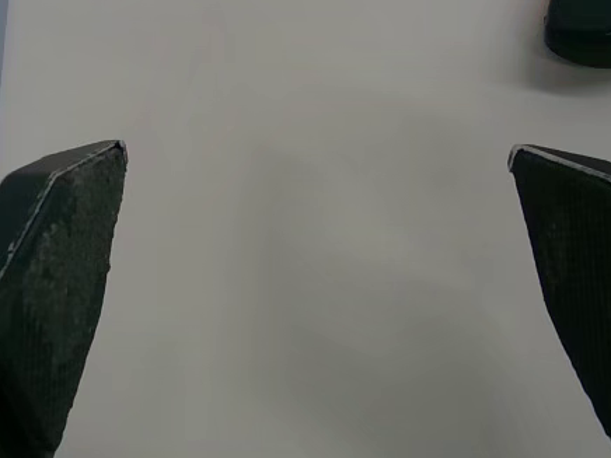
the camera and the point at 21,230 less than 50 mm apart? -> no
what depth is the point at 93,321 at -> 79 mm
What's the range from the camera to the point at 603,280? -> 73 mm
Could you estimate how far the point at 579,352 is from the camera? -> 77 mm
